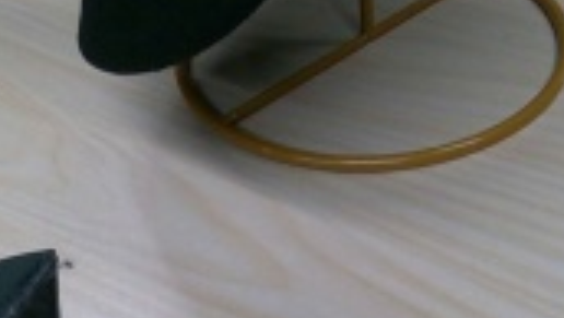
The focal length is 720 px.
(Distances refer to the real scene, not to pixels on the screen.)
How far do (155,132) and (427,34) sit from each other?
12.0cm

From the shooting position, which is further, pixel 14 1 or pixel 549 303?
pixel 14 1

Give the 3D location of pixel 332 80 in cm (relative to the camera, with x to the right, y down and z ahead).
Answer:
(2.0, -3.1, 28.9)

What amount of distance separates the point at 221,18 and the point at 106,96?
0.134 meters

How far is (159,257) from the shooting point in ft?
0.750

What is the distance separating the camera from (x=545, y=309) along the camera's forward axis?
20.0cm

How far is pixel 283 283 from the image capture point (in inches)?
8.50

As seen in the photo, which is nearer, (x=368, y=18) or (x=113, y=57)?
(x=113, y=57)

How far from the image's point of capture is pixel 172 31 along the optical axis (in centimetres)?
18.7

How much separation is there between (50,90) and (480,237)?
7.41 inches

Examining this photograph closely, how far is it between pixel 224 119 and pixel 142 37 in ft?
0.268

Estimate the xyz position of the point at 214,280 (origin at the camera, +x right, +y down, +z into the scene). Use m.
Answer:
(-0.021, 0.038, 0.219)

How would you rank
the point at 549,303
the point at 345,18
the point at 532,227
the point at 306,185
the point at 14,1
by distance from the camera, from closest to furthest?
the point at 549,303, the point at 532,227, the point at 306,185, the point at 345,18, the point at 14,1

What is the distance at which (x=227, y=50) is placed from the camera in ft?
1.029

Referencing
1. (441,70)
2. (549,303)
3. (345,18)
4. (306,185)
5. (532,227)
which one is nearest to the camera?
(549,303)

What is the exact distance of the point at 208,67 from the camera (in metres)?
0.305

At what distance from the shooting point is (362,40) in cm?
30.4

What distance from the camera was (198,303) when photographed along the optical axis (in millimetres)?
213

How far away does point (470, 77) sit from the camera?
28.1 cm

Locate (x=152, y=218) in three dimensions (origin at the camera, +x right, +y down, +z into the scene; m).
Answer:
(-0.044, 0.020, 0.242)

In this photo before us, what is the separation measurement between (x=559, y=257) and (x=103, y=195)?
0.500 feet

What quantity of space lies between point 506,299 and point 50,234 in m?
0.149

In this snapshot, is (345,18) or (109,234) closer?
(109,234)
